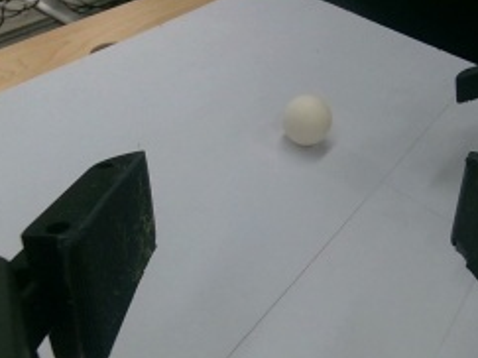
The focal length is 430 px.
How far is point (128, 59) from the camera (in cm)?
41.3
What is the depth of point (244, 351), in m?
0.235
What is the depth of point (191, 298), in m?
0.252
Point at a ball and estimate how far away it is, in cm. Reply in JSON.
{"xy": [307, 115], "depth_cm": 32.7}
